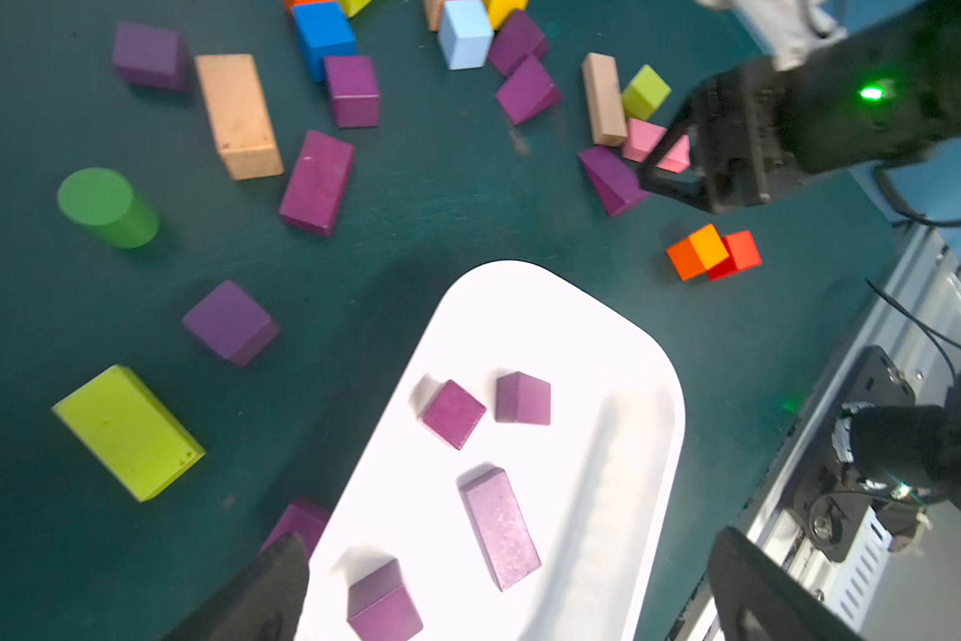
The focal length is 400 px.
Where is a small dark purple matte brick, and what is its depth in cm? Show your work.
Position in the image: (524, 393)
Edges: (496, 397), (550, 399)
Apparent size = √((550 - 496)² + (399 - 397)²) = 54 px
Real size ≈ 3.6 cm
Depth = focal length · real size / apparent size = 400 · 3.6 / 54 = 26.7 cm
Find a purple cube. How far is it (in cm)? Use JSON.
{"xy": [230, 323], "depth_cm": 20.9}
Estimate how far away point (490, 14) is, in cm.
31.9
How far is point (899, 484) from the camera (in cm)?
32.4
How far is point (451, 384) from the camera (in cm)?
23.7
